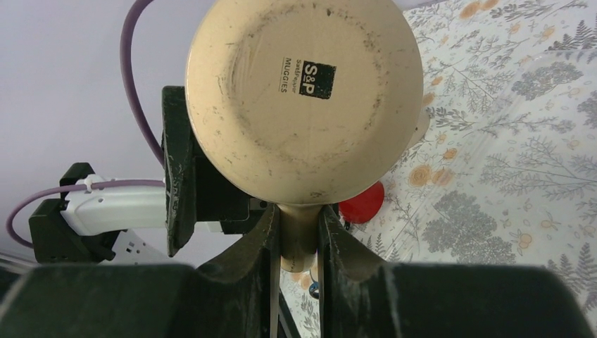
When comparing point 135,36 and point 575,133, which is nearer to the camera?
point 575,133

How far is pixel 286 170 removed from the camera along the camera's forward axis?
10.1cm

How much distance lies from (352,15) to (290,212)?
75mm

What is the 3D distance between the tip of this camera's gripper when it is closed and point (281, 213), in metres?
0.024

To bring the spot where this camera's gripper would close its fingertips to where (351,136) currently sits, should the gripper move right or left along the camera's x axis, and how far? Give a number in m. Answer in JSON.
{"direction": "right", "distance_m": 0.017}

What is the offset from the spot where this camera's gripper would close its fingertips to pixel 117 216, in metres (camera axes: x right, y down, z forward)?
(-0.215, 0.033, 0.205)

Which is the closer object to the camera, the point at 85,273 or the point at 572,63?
the point at 85,273

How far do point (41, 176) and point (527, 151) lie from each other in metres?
0.930

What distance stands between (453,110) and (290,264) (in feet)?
1.486

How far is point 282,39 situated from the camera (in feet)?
0.308

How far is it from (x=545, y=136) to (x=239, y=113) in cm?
40.3

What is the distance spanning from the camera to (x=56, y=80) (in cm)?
63.8

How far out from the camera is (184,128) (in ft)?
0.664

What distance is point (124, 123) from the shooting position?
70.8 cm

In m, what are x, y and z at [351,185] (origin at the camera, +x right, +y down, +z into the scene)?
(0.018, 0.005, 0.108)

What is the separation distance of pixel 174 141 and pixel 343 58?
0.138 m

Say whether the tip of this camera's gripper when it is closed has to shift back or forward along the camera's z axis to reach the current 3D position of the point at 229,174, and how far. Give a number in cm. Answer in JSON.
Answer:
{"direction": "back", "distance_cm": 4.1}

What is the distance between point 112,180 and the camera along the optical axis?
36.6 cm

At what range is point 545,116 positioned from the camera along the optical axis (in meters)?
0.368

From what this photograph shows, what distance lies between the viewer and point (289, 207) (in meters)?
0.124

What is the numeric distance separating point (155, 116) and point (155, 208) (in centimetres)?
44.4

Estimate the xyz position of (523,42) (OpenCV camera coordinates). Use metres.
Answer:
(0.328, -0.192, 0.445)

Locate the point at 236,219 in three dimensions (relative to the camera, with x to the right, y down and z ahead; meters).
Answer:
(-0.050, 0.036, 0.234)

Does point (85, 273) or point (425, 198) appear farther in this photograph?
point (425, 198)

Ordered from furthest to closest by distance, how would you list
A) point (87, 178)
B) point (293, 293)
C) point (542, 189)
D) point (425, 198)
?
point (293, 293) > point (425, 198) > point (87, 178) > point (542, 189)

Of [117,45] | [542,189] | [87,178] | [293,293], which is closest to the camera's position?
[542,189]

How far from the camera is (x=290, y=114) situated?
0.097 meters
